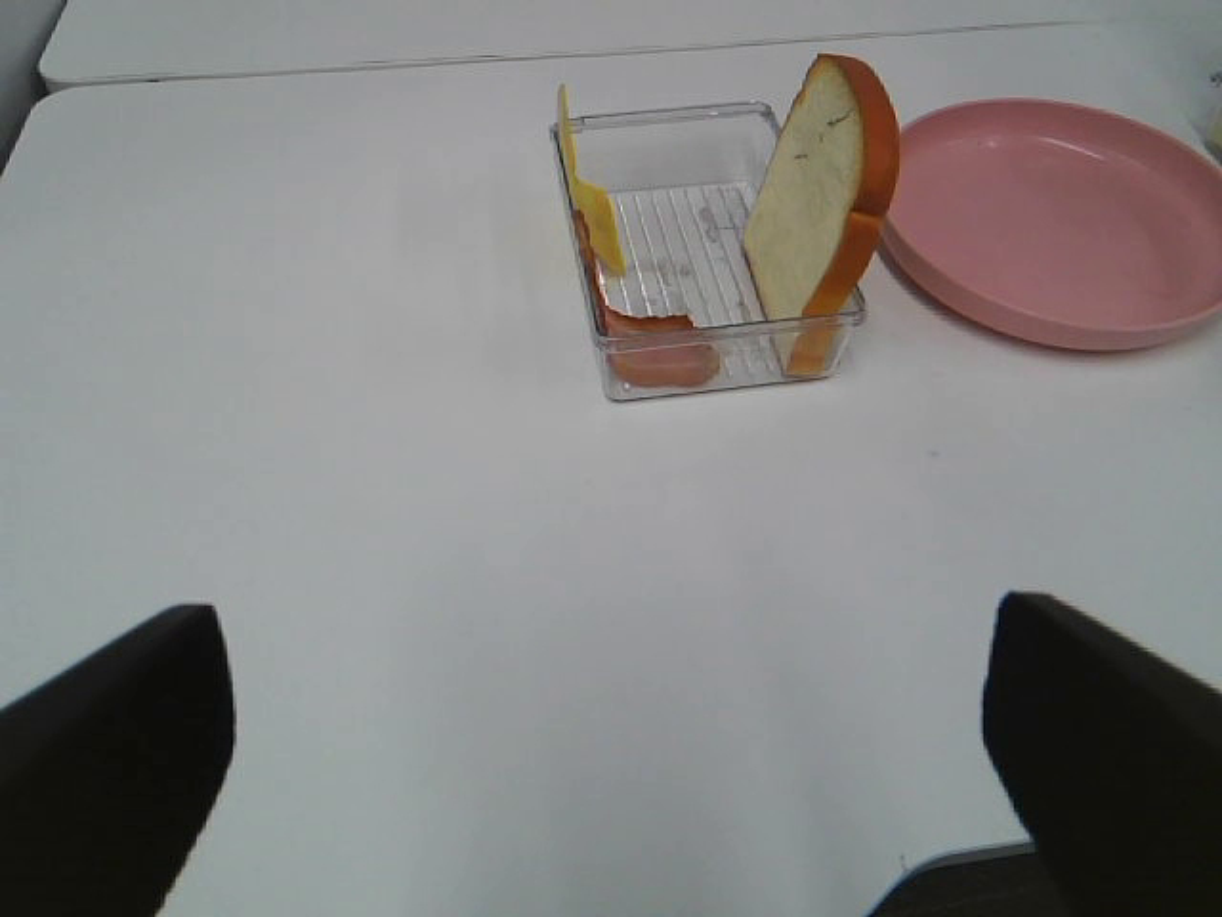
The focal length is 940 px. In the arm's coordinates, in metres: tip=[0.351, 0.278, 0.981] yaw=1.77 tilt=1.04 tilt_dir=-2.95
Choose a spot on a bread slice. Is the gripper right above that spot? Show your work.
Bread slice: pixel (833, 170)
Where the gripper would land: below the image
Offset right in the image ≈ 0.112 m
Offset up in the image ≈ 0.311 m
Image right, in the arm's axes = (cos(yaw), sin(yaw)) = (cos(1.77), sin(1.77)) = (-0.198, 0.980)
Image up, in the arm's axes = (-sin(yaw), cos(yaw)) = (-0.980, -0.198)
Move = offset right × image right + offset up × image up = 0.112 × (-0.198, 0.980) + 0.311 × (-0.980, -0.198) = (-0.327, 0.048) m
New position = tip + move = (0.351, 0.278) + (-0.327, 0.048) = (0.024, 0.326) m
Distance to move = √((-0.327)² + 0.048²) = 0.331 m
Lined up (within 0.02 m)? 0.331 ≥ 0.02, so no
